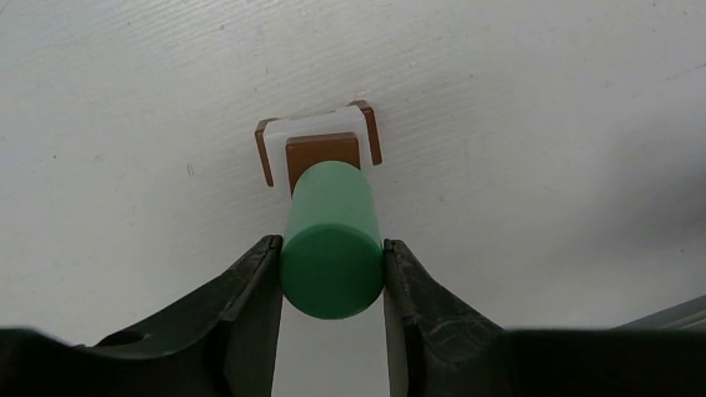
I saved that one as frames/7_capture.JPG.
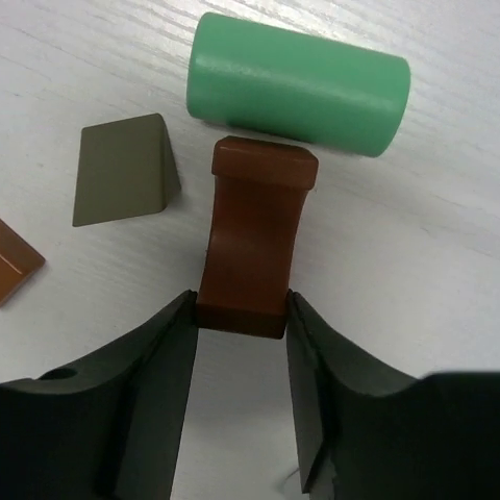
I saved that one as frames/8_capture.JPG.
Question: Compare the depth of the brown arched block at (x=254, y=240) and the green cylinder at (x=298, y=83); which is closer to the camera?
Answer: the green cylinder

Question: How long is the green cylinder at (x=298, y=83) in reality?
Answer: 6.0 centimeters

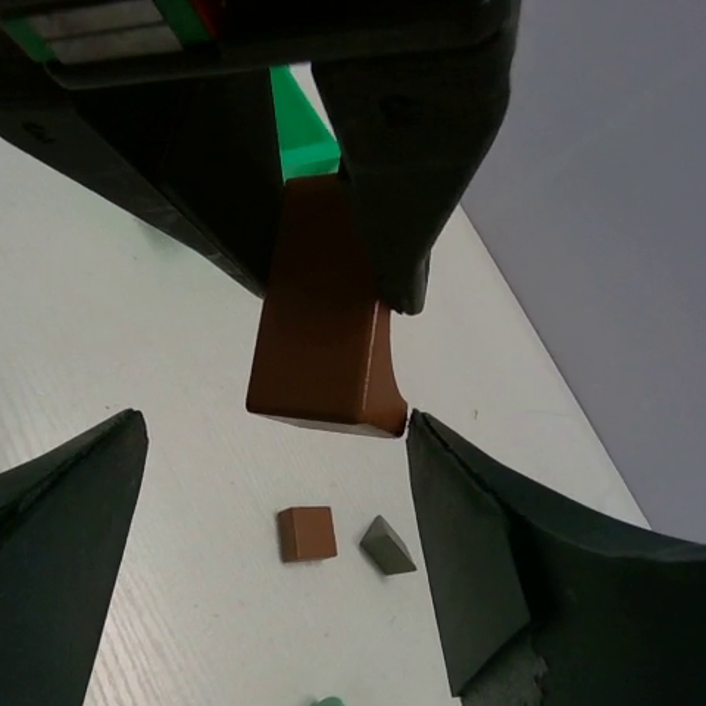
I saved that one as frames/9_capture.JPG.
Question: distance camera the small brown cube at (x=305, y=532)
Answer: 33.4 centimeters

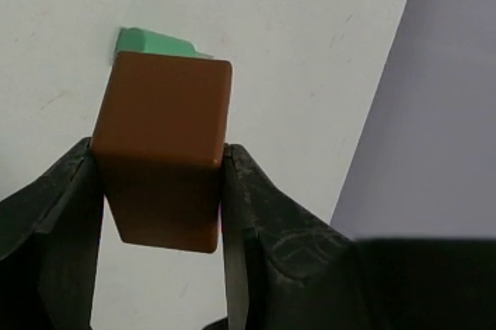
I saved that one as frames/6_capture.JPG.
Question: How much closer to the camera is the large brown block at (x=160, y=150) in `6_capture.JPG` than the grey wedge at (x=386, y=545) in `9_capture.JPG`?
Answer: 23.4 centimeters

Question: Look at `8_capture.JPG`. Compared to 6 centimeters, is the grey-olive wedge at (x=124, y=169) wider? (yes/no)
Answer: no

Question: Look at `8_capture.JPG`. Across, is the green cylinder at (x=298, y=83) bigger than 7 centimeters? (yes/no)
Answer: no

